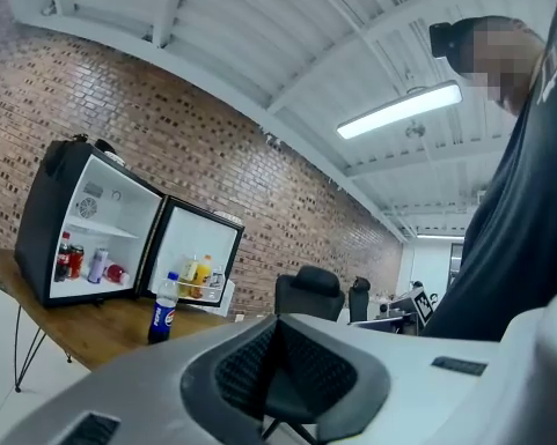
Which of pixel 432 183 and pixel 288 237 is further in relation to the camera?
pixel 432 183

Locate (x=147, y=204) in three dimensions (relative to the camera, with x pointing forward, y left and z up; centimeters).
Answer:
(66.8, 58.4, 8.4)

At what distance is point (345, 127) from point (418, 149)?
1.299 metres

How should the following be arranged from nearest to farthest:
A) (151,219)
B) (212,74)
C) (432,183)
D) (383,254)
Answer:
(151,219), (212,74), (432,183), (383,254)

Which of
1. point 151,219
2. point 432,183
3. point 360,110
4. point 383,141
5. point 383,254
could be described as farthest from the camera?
point 383,254

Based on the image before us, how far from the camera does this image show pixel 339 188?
271.3 centimetres

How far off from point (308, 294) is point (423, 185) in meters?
2.934

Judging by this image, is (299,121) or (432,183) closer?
(299,121)

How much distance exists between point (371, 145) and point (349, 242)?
5.226 ft

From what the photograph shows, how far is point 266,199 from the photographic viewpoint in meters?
1.924

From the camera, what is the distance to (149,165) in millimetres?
1232

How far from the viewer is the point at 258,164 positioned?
185.9 cm

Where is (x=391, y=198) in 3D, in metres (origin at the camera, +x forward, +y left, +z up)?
(3.307, -2.379, 0.512)

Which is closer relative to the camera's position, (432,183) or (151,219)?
(151,219)

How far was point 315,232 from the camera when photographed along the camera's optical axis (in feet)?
7.850

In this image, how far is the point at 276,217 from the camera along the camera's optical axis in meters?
2.003

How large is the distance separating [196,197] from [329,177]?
1.920m

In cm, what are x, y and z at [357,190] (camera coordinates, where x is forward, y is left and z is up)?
(302.3, -143.6, 59.2)

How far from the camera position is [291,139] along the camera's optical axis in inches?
82.86

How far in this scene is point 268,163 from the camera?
1930 millimetres

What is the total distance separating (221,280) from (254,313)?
128.7 cm

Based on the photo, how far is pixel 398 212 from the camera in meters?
3.411

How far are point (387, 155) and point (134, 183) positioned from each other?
114.39 inches
